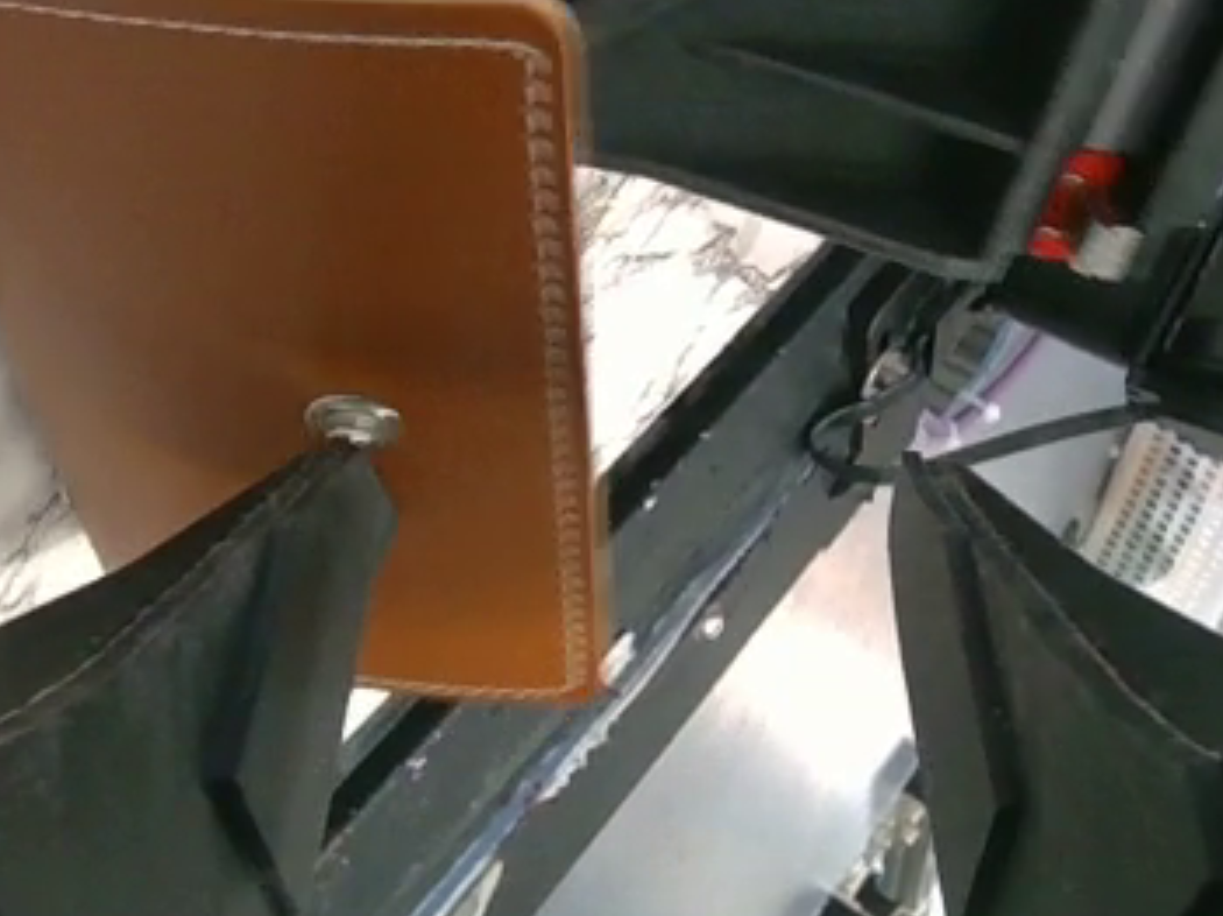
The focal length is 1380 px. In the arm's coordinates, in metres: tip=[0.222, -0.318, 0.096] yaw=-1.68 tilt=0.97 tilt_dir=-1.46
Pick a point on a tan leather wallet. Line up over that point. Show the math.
Tan leather wallet: at (239, 201)
Where the gripper would land: (601, 474)
Error right in the picture ≈ -0.017 m
Error up in the picture ≈ 0.035 m
Picture right, in the arm's axes = (cos(yaw), sin(yaw)) = (cos(-1.68), sin(-1.68)) = (-0.109, -0.994)
Picture up, in the arm's axes = (-sin(yaw), cos(yaw)) = (0.994, -0.109)
Move = error right × picture right + error up × picture up = -0.017 × (-0.109, -0.994) + 0.035 × (0.994, -0.109) = (0.037, 0.013) m
Target = tip + move = (0.222, -0.318) + (0.037, 0.013) = (0.259, -0.305) m
Length of the move = √(0.037² + 0.013²) = 0.039 m
Lined up already (within 0.02 m)? 0.039 ≥ 0.02, so no
